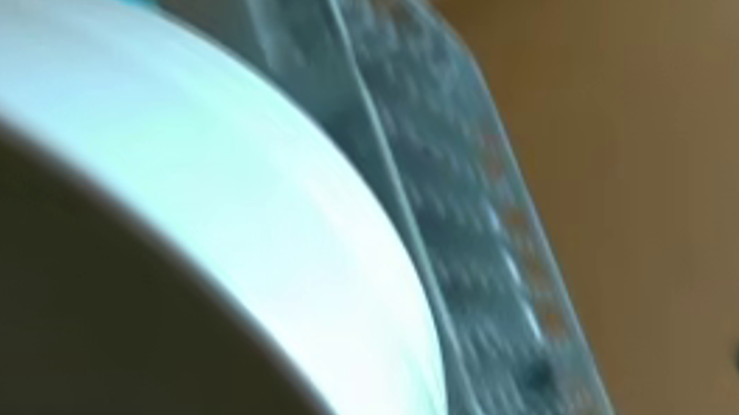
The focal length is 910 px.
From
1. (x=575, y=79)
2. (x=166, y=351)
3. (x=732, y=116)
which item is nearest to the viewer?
(x=166, y=351)

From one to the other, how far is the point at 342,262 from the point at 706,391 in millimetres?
1018

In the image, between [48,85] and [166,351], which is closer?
[48,85]

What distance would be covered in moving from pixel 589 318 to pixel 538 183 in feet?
0.57

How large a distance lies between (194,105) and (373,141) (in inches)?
16.84

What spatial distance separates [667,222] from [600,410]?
0.26 m

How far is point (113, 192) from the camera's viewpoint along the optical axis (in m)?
0.07

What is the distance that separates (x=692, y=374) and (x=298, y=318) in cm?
102.8

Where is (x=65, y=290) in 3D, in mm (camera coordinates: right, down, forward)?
(-42, 11, 130)

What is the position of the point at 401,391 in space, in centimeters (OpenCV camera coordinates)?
(0.3, 1.6, 8.2)

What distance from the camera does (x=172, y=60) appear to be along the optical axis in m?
0.09

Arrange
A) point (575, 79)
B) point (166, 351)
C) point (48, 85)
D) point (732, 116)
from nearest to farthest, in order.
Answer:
point (48, 85) → point (166, 351) → point (732, 116) → point (575, 79)

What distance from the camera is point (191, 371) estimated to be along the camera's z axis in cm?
12.9

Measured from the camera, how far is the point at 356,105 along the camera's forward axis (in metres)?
0.52

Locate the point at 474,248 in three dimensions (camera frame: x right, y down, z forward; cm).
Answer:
(10.1, 3.8, 86.0)

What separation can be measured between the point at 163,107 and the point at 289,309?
0.070ft

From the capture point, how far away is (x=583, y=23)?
1100 mm

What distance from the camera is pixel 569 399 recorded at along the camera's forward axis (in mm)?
905

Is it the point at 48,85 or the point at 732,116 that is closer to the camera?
the point at 48,85

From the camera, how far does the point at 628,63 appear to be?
1.08 meters

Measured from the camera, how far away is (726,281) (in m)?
1.01

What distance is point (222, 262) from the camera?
0.07 meters

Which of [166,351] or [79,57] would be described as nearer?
[79,57]
